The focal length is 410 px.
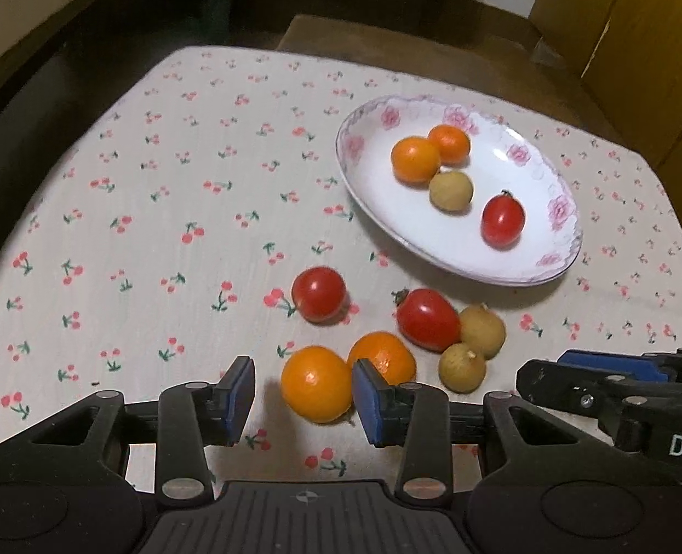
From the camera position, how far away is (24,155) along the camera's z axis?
0.237m

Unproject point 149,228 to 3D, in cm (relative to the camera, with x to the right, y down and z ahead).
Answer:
(-11.7, -3.0, 23.3)

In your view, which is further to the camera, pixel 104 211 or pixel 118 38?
pixel 118 38

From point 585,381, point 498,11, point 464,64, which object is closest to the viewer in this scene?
point 585,381

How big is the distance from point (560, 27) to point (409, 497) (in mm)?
1474

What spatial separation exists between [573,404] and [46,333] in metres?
0.258

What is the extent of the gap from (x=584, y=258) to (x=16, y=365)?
0.403m

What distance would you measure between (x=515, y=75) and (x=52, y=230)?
1.306 metres

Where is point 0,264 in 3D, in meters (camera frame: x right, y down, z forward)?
(-0.214, -0.007, 0.194)

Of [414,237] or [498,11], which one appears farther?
[498,11]

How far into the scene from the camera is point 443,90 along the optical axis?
1.252ft

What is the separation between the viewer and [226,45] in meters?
0.854

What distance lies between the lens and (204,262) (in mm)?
228

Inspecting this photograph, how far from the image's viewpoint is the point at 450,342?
0.217 metres

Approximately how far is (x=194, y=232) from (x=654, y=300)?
0.378m

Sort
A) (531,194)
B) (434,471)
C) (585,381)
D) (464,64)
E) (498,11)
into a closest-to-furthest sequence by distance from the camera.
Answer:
1. (434,471)
2. (585,381)
3. (531,194)
4. (464,64)
5. (498,11)

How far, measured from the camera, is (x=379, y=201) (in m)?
0.271

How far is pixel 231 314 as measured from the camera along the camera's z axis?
0.215 meters

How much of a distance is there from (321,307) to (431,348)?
0.065m

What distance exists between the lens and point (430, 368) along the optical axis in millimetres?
221

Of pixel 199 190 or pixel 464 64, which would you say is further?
pixel 464 64

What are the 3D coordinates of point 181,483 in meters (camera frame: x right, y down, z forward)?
(-0.027, 0.036, 0.060)

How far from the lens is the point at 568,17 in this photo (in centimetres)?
96.8
